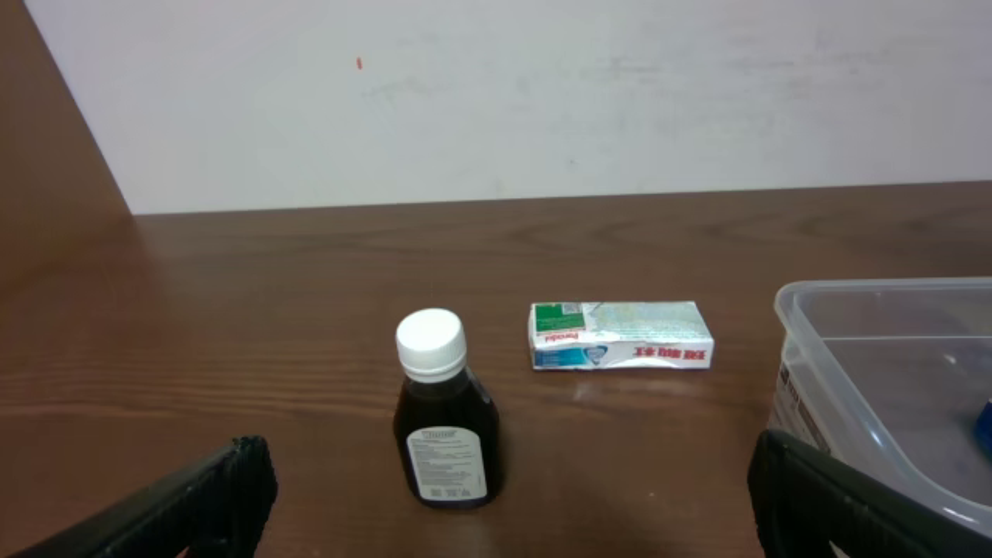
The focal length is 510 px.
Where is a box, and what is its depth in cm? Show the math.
Location: (591, 335)
Opposite edges: (529, 336), (710, 336)
Apparent span = 710 - 529 = 181 px
Real span ≈ 11.9 cm
Distance = focal length * real span / apparent span = 510 * 11.9 / 181 = 33.5 cm
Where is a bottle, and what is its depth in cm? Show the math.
Location: (445, 420)
Opposite edges: (396, 411), (493, 405)
Apparent span = sqrt((493 - 396)^2 + (411 - 405)^2) = 97 px
Real span ≈ 4.7 cm
Distance = focal length * real span / apparent span = 510 * 4.7 / 97 = 24.7 cm
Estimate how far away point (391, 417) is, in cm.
32.7
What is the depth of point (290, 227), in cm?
59.0
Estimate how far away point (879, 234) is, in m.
0.476
